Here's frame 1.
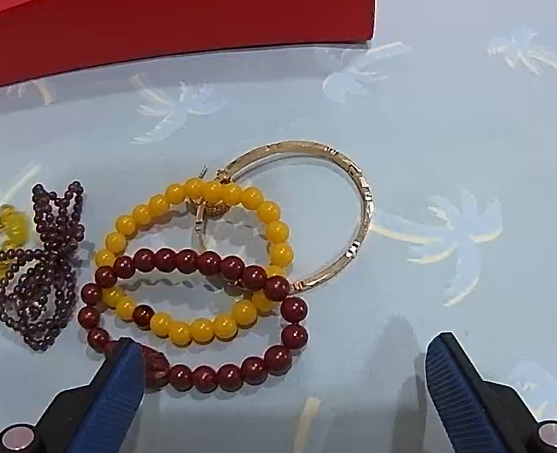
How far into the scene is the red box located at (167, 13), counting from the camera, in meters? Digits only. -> 0.185
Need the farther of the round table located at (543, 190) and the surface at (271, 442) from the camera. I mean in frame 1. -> round table located at (543, 190)
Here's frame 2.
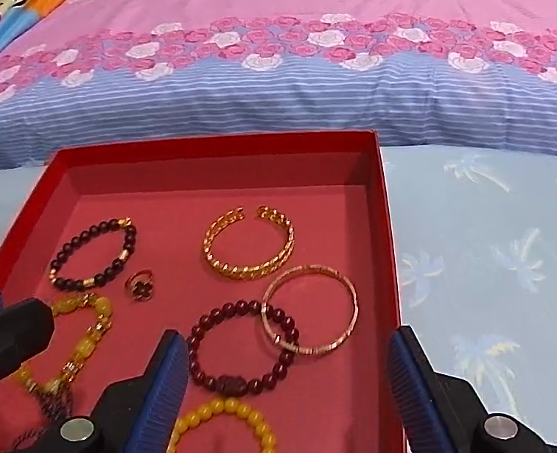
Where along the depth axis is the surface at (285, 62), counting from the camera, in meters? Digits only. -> 0.399
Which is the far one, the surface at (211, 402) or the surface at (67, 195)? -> surface at (67, 195)
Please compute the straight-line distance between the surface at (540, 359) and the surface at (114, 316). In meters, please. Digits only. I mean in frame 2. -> 0.255
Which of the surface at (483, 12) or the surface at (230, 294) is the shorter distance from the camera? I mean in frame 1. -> surface at (230, 294)
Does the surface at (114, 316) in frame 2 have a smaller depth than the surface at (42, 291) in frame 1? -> No
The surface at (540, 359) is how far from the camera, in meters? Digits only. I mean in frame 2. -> 0.217
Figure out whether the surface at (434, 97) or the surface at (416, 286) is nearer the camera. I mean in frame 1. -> surface at (416, 286)
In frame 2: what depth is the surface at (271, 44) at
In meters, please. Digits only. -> 0.431
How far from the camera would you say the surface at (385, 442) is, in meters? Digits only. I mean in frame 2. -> 0.198
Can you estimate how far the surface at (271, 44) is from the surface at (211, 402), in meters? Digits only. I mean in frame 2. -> 0.345
